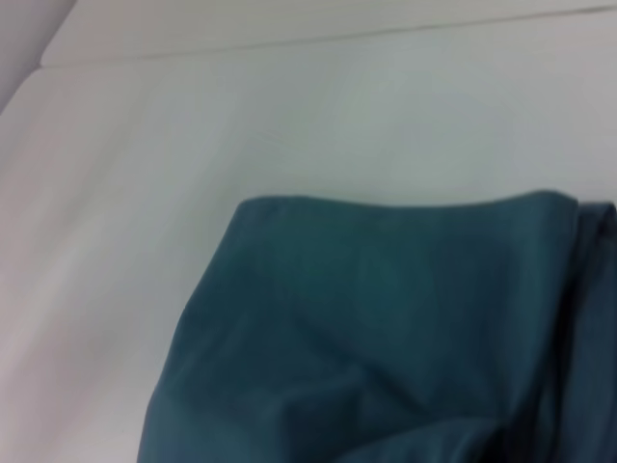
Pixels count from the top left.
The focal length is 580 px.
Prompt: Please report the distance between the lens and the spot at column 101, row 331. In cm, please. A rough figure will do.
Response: ~44 centimeters.

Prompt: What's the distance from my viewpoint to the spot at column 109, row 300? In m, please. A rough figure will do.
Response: ~0.46 meters.

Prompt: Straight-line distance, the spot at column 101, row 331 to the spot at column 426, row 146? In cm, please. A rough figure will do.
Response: ~27 centimeters.

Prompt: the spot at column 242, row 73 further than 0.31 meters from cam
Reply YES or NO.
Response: YES.

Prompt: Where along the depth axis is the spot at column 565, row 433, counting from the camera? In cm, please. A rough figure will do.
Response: ~23 centimeters.

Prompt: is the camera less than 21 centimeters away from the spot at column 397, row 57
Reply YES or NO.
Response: NO.

